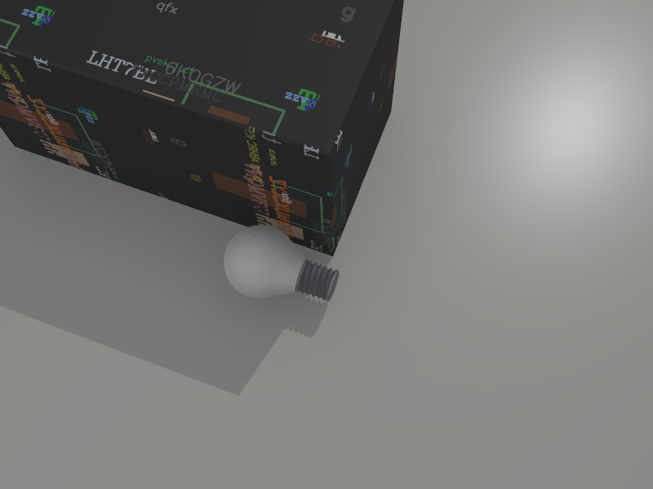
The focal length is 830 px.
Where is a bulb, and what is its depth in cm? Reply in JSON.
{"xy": [273, 266], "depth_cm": 27.8}
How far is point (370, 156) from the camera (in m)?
0.312
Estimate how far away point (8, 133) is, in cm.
31.1
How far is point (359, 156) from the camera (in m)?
0.283
